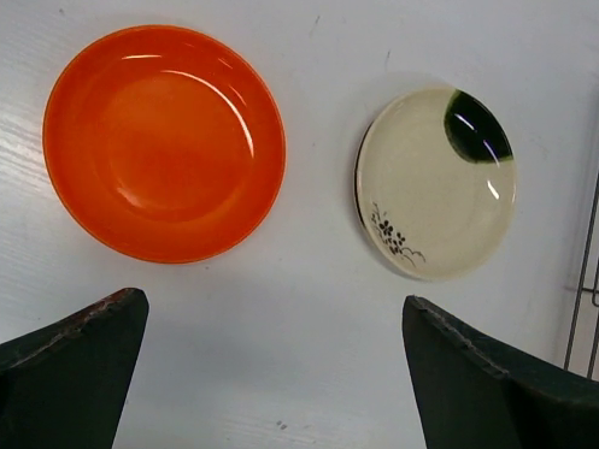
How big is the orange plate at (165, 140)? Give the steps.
Real size ~ 15.1 cm
Edges: (43, 144), (283, 144)
Size in pixels = 283 - 43 = 240 px
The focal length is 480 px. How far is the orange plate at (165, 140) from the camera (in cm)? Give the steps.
Distance from the camera = focal length * real size / size in pixels = 480 * 15.1 / 240 = 30.2 cm
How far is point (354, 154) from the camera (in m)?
0.365
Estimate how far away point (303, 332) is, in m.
0.358
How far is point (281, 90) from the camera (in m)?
0.341
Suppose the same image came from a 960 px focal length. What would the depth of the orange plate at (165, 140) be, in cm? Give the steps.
Distance from the camera = focal length * real size / size in pixels = 960 * 15.1 / 240 = 60.4 cm
